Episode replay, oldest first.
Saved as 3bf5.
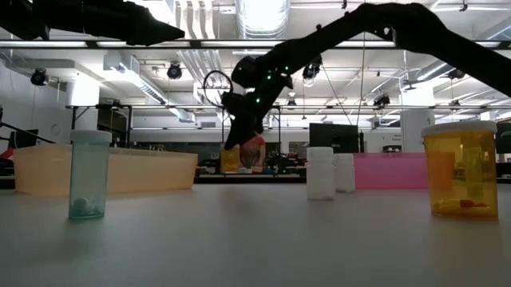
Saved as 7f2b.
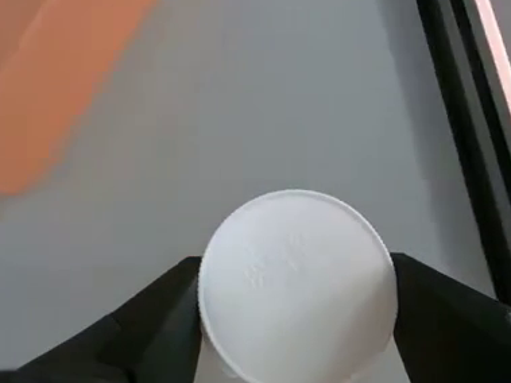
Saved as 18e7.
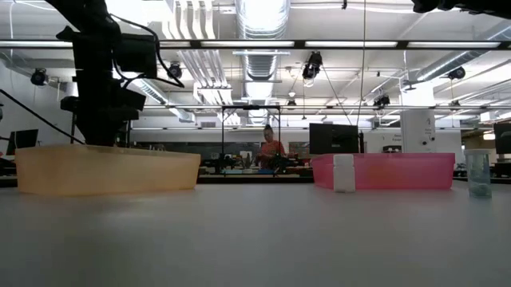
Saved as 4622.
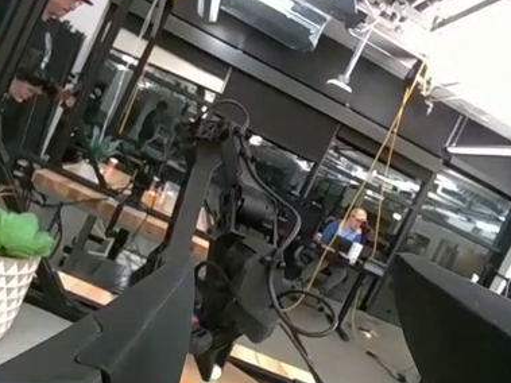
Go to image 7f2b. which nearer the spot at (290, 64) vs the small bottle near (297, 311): the small bottle near (297, 311)
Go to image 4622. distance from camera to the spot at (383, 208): 4.849 metres
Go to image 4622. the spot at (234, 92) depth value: 4.755 metres
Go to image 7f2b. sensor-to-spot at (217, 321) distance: 0.090 metres
